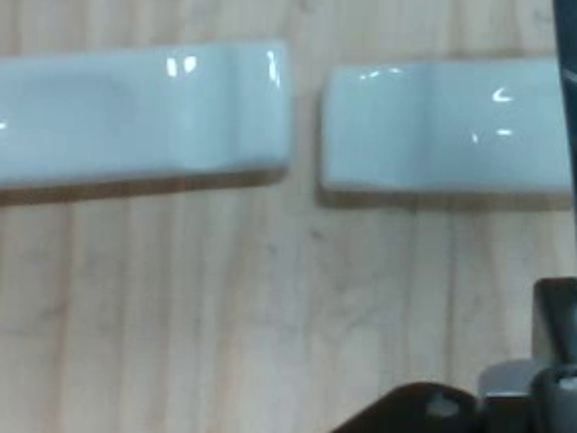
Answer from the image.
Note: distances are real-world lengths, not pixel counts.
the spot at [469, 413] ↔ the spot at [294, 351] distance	17.5 cm.
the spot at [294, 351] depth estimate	30.7 cm.
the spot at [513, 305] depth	29.9 cm.
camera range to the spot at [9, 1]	33.4 cm.
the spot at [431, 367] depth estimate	30.0 cm.
